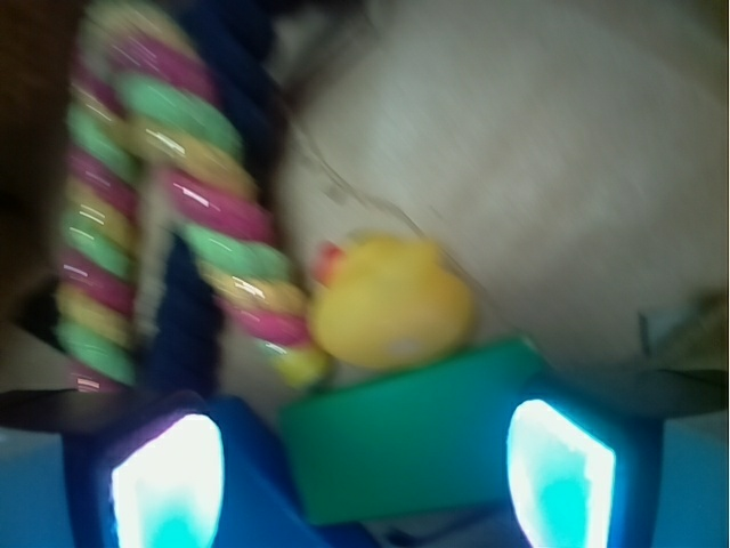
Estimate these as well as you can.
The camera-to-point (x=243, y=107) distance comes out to 8 cm.
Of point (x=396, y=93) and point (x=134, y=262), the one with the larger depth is point (x=134, y=262).
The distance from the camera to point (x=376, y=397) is 8 cm.
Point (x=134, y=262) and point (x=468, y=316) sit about 10 cm from each other.
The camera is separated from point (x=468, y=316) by 8 cm.
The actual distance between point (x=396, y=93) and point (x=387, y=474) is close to 9 cm.
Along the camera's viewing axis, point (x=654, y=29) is 7 cm out.
